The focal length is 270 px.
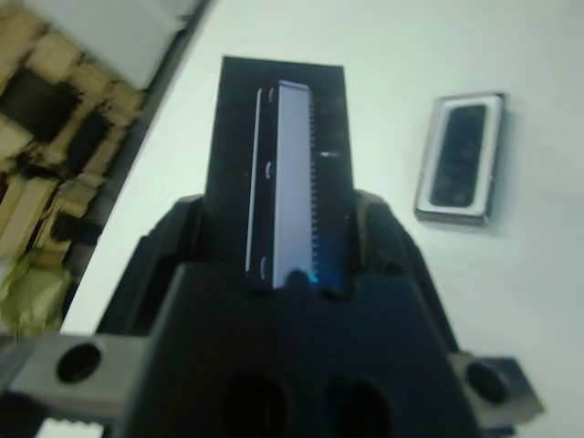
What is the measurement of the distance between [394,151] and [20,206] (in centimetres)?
256.7

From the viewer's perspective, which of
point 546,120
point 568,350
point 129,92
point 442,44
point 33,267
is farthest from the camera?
point 129,92

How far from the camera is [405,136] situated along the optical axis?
256 mm

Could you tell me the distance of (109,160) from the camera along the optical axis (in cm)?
230.0

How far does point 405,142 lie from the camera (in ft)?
0.834

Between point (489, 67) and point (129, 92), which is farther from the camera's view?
point (129, 92)

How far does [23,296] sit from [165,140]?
5.905ft

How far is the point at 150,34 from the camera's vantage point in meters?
2.163

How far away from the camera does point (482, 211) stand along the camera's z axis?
0.186m

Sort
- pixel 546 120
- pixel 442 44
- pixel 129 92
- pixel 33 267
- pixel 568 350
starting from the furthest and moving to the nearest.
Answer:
pixel 129 92 → pixel 33 267 → pixel 442 44 → pixel 546 120 → pixel 568 350

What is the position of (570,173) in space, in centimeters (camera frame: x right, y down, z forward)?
(20.4, -3.2, 18.0)

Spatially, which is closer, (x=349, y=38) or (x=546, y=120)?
(x=546, y=120)

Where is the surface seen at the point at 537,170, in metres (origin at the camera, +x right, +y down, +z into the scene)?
(0.189, -0.036, 0.191)

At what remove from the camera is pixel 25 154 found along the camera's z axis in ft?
5.799

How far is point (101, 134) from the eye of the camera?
70.58 inches

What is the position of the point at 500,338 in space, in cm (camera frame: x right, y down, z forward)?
(14.9, 7.8, 17.6)

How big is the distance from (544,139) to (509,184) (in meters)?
0.042

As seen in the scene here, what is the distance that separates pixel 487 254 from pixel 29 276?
224.6 centimetres

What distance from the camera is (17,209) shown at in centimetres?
190.9

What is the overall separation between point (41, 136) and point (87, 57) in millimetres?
748

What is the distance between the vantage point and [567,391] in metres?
0.149

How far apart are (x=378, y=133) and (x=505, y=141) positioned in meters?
0.104

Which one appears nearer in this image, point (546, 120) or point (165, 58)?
point (546, 120)
